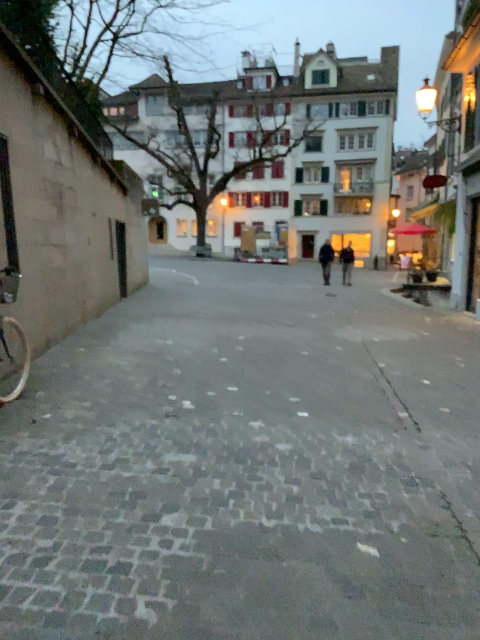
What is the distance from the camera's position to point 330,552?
2.40 meters

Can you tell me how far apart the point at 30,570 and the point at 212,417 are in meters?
2.13

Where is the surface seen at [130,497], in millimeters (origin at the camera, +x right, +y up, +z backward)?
(-574, -972, -2816)

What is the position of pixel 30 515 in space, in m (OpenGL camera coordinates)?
(-1.02, -0.99, -2.61)

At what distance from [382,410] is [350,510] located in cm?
190

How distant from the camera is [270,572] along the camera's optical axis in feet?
7.34

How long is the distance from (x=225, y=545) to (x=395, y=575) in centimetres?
74

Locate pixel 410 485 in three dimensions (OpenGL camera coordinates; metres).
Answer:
(1.00, -1.01, -3.14)

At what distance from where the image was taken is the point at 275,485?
3.07 m

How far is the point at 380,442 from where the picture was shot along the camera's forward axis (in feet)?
12.6

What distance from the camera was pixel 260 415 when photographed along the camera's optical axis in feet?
14.2

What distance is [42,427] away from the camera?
3.81m

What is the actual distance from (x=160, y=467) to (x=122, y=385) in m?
1.90

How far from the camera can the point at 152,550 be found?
2352 mm

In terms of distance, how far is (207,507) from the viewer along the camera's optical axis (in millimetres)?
2758

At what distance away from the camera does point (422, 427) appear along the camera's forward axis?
418 centimetres
